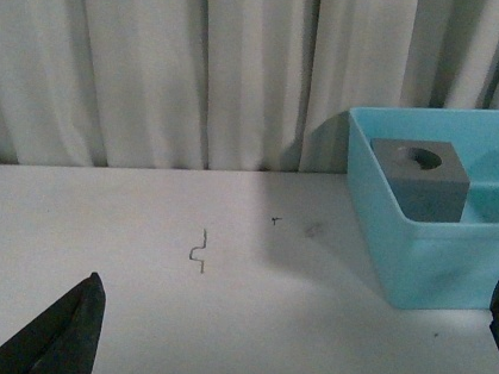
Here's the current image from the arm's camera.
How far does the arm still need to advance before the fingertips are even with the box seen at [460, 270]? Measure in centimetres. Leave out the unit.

23.0

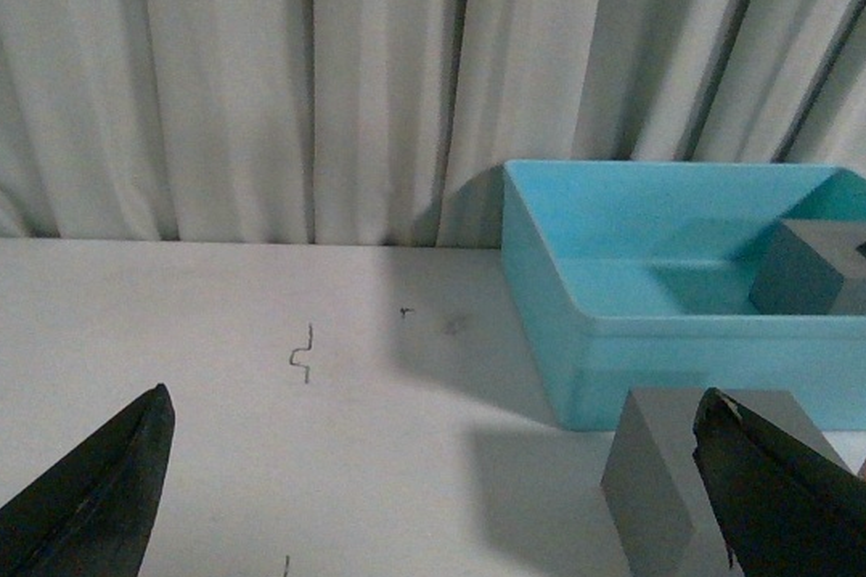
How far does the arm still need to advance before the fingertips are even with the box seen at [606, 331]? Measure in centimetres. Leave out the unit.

22.6

